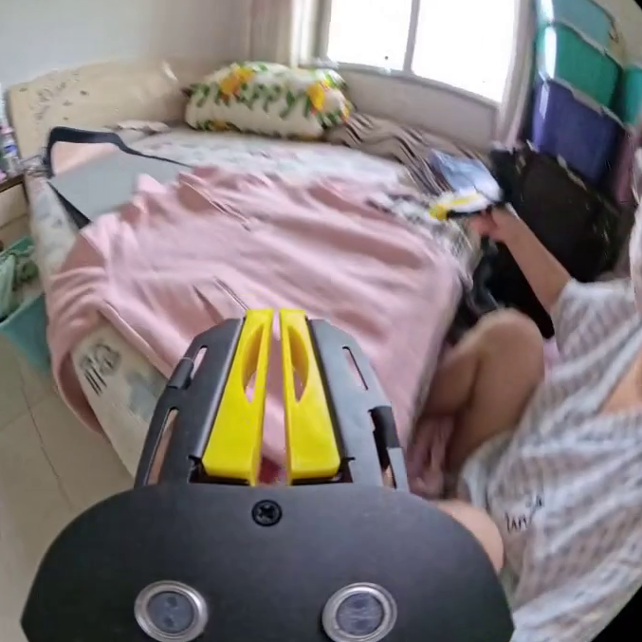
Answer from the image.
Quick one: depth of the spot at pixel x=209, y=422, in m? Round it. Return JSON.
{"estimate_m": 0.07}
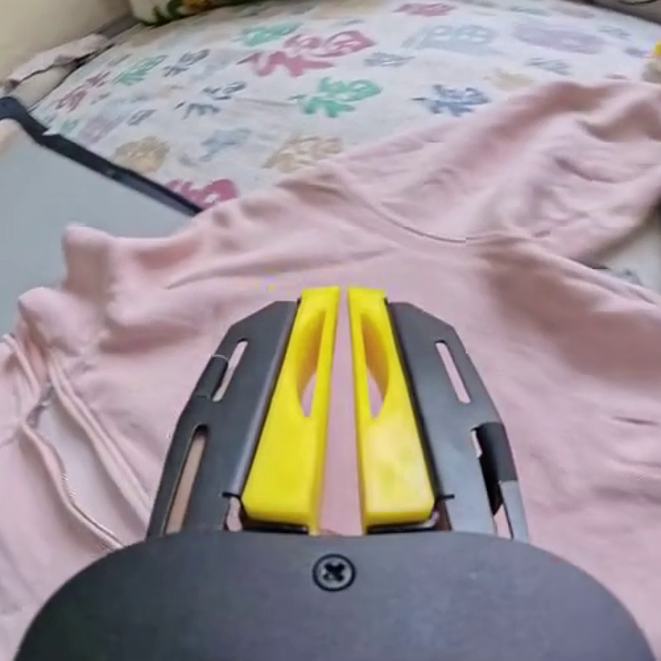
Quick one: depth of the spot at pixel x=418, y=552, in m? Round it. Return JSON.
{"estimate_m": 0.05}
